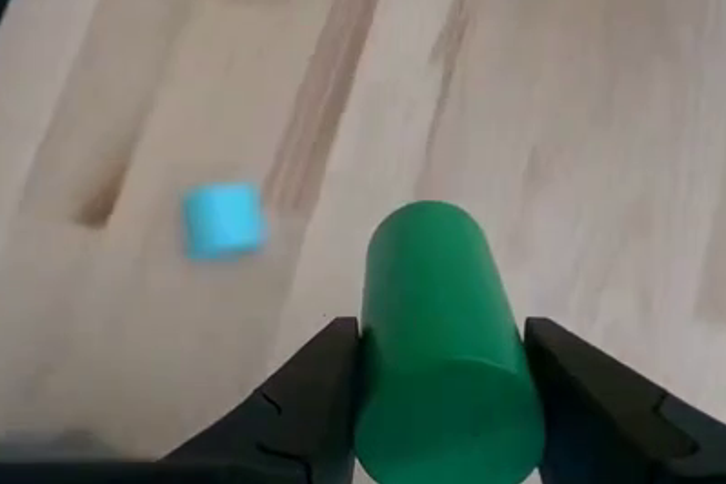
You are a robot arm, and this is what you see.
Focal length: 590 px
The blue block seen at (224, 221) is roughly 3.4 centimeters across.
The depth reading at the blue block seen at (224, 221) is 26.5 centimeters.
